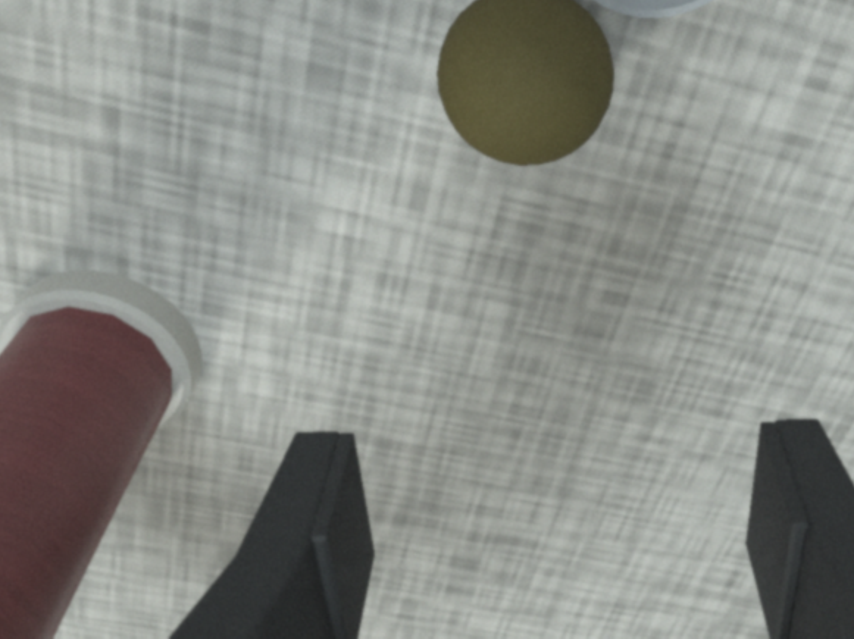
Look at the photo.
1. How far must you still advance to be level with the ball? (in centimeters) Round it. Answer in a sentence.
Moving straight along its axis, the tool tip reaches the level of the ball after 22 centimeters.
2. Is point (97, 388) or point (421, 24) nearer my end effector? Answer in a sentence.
In the comparison of point (97, 388) and point (421, 24), the gripper's nearest is point (421, 24).
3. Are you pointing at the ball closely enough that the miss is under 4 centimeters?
Yes
